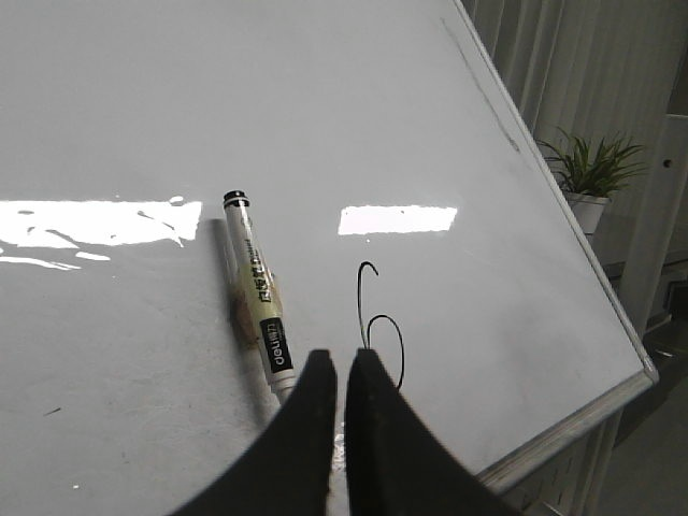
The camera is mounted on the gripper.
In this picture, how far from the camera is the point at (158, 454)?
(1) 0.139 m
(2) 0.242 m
2
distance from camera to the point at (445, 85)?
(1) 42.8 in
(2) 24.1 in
2
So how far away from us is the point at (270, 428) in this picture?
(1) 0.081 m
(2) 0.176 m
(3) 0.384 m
1
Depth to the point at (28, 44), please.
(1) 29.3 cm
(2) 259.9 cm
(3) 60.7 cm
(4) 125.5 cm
1
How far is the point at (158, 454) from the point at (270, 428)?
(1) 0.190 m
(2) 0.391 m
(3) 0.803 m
1
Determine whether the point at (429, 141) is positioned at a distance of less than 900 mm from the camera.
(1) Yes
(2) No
1
